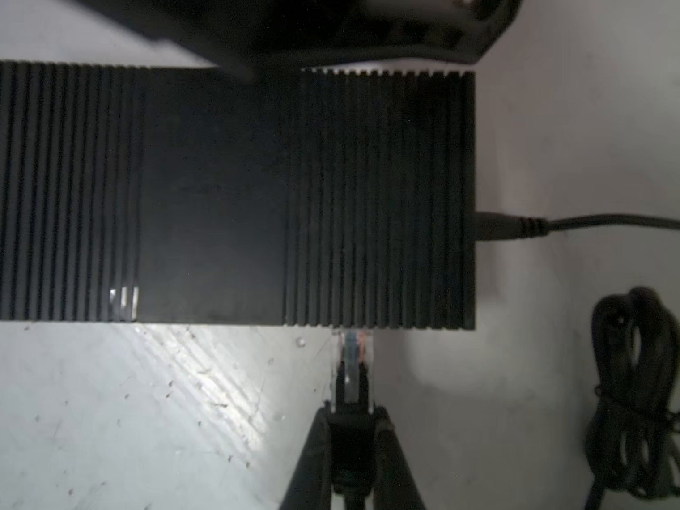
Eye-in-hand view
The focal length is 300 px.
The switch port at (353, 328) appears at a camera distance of 8.2 cm.
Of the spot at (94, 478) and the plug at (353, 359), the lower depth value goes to the plug at (353, 359).
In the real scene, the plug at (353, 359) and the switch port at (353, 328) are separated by 0.8 cm, point to point.
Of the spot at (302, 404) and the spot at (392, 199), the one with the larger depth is the spot at (302, 404).
